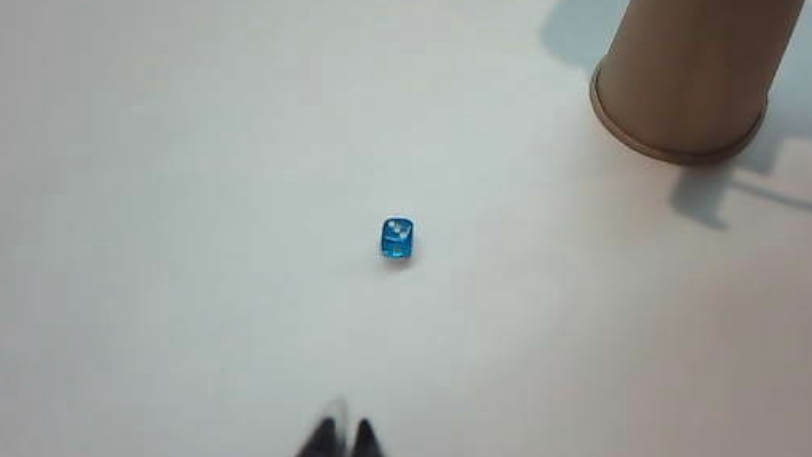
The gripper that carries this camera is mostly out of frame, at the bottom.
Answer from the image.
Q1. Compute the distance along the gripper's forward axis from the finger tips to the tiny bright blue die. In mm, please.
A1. around 159 millimeters

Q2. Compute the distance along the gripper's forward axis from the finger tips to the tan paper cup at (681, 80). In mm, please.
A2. around 197 millimeters

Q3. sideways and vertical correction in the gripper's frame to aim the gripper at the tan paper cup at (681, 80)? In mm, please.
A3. right: 111 millimeters and down: 30 millimeters

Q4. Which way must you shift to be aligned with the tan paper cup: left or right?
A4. right

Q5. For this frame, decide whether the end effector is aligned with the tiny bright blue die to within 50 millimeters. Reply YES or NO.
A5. NO

